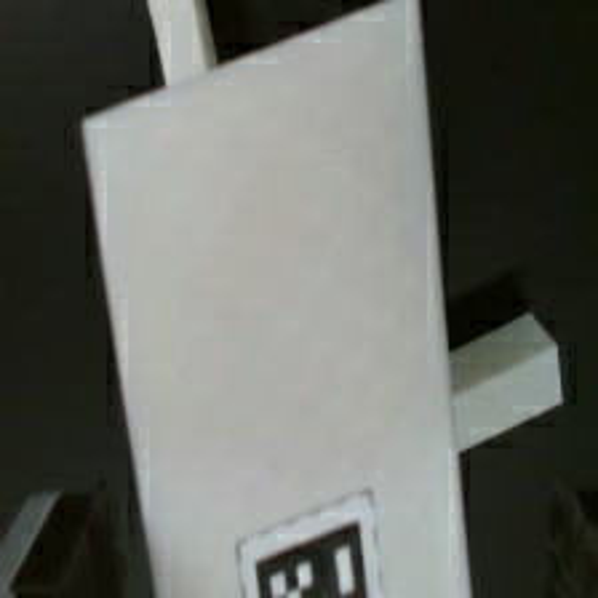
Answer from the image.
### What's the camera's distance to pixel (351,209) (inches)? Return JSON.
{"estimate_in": 2.9}

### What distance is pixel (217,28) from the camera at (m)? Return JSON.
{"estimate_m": 0.225}

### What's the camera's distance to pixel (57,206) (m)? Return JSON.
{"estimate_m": 0.241}

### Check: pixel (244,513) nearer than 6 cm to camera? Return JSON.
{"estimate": false}

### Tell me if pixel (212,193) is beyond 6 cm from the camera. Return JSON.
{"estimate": true}

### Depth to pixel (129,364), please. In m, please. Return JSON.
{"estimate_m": 0.076}

